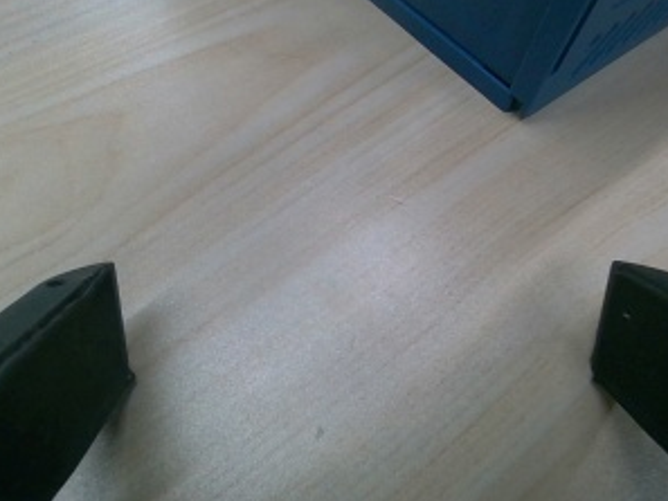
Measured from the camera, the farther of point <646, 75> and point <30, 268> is point <646, 75>.
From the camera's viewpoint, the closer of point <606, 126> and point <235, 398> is point <235, 398>.
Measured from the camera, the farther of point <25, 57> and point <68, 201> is point <25, 57>.
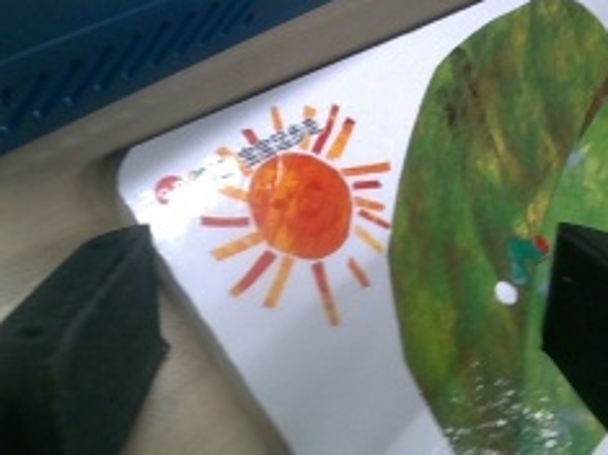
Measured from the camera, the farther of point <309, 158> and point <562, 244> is point <309, 158>.
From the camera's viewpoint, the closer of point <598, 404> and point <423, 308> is point <598, 404>.
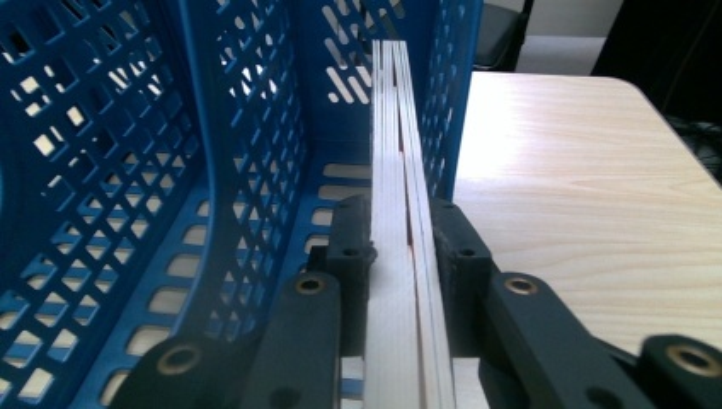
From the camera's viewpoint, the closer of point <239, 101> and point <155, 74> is point <239, 101>.
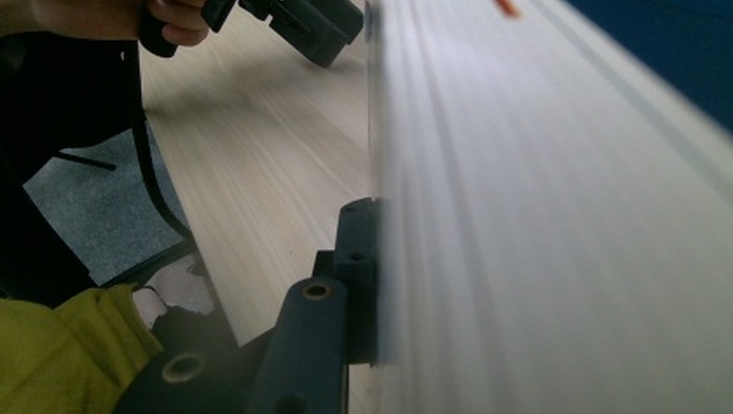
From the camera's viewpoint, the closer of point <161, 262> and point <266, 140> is point <266, 140>.
